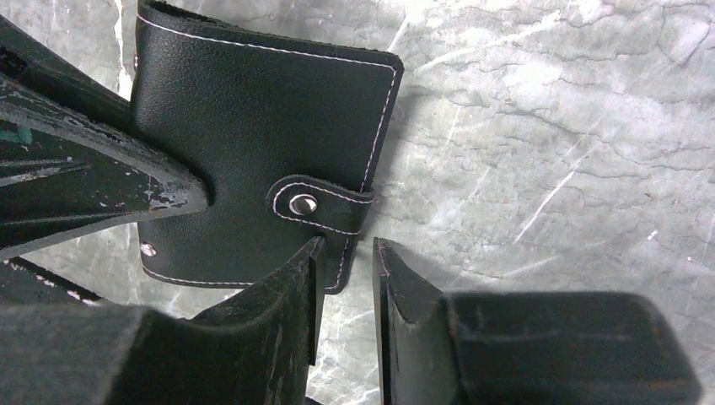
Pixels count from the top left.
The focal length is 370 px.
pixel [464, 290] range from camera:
0.15 meters
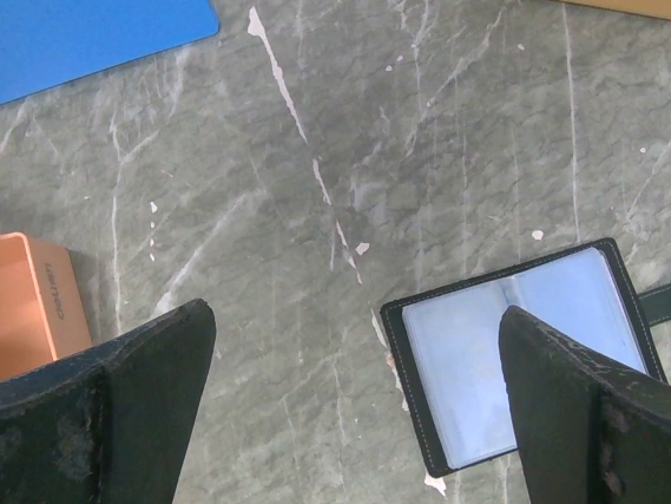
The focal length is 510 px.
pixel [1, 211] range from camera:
0.32 meters
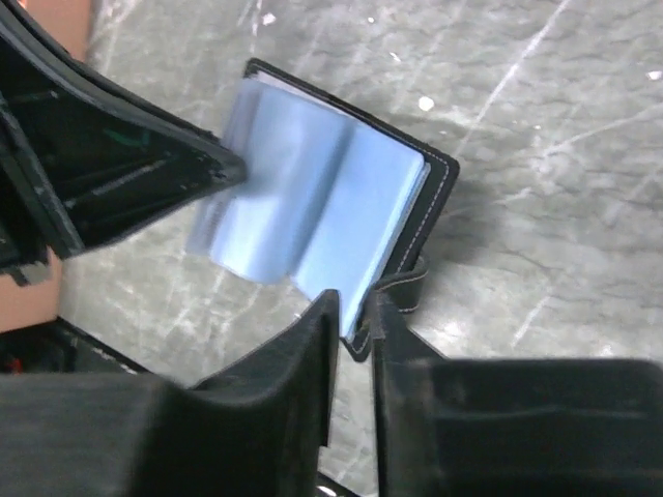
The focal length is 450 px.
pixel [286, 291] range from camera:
0.28 meters
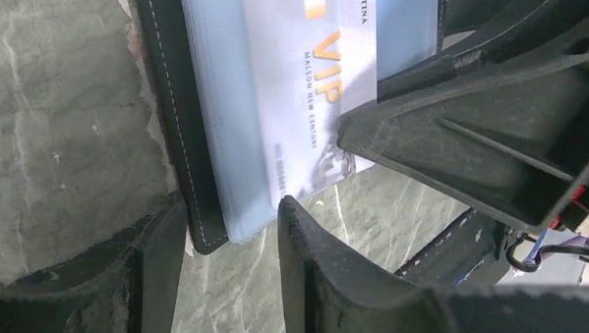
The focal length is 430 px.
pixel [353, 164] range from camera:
0.18 meters
